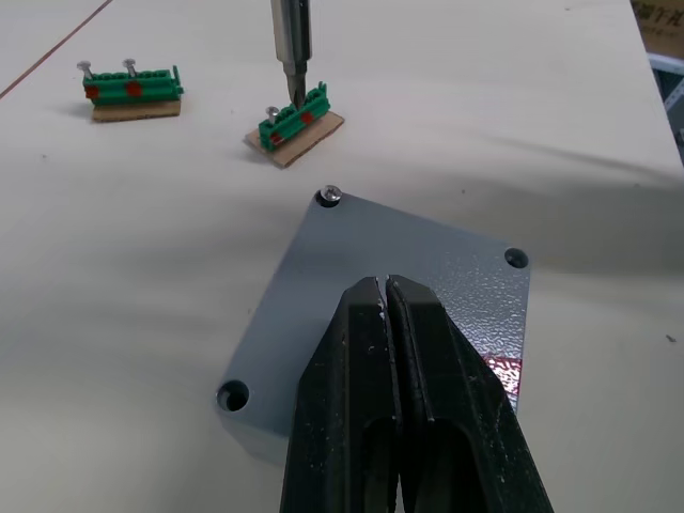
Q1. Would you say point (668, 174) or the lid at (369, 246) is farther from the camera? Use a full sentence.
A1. Measured from the camera, the farther of point (668, 174) and the lid at (369, 246) is point (668, 174).

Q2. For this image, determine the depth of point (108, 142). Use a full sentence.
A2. Seen from the camera, point (108, 142) lies at a depth of 21.5 centimetres.

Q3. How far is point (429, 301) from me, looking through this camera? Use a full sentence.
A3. The distance from the camera to point (429, 301) comes out to 8.0 centimetres.

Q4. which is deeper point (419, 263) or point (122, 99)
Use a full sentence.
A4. Given point (419, 263) and point (122, 99), the farther one from the lens is point (122, 99).

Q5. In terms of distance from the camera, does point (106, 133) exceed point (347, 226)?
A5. Yep

